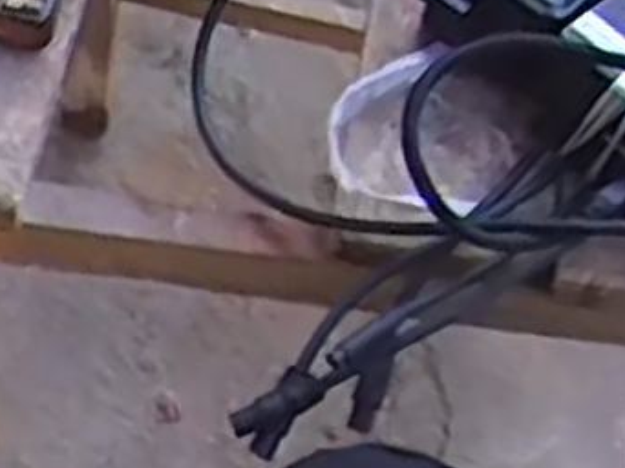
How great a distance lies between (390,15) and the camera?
1.750 feet

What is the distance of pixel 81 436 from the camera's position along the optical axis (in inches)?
34.80

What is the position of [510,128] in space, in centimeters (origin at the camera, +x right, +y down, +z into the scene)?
(7.1, -3.8, 51.4)

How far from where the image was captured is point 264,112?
1.042m

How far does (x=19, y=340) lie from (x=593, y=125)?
51.3 cm

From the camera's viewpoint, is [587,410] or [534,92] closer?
[534,92]

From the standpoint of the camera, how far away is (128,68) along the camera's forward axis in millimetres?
1043

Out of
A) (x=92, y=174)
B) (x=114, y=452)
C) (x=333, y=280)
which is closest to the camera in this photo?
(x=333, y=280)

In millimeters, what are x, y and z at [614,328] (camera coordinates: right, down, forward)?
(108, 34, 516)

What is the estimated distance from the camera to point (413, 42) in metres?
0.539

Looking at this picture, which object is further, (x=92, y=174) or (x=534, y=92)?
(x=92, y=174)

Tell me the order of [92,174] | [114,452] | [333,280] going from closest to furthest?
[333,280], [114,452], [92,174]

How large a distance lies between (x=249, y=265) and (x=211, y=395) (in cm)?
42.5

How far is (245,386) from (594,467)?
0.237 m

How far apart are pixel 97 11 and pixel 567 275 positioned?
498 mm

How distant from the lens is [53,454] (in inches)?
34.31

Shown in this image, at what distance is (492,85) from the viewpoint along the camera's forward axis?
51.7 centimetres

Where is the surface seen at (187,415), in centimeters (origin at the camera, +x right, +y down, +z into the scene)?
(-8.1, 11.8, 90.1)

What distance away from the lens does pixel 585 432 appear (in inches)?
37.02

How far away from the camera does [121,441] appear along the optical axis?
2.915ft

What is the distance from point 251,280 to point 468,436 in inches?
17.91
